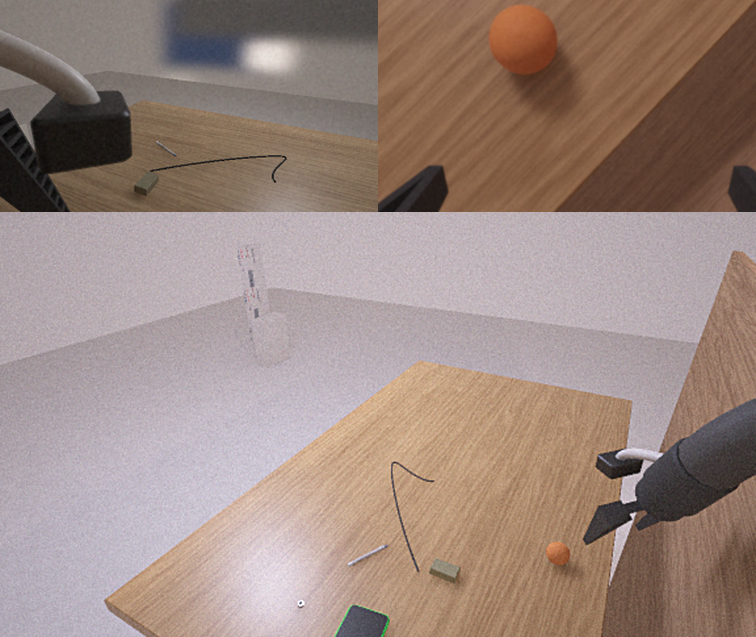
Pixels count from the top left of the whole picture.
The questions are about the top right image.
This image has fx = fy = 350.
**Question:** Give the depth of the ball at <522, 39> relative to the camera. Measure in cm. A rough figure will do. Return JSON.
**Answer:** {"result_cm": 19}

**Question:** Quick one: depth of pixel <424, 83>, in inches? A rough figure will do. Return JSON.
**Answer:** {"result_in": 9}

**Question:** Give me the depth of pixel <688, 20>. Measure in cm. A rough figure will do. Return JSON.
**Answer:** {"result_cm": 23}

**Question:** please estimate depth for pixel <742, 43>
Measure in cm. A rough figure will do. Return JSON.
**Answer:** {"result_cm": 67}

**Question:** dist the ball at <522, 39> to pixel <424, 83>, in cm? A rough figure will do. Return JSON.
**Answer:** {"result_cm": 8}

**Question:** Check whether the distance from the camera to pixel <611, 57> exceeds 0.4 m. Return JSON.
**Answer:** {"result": false}

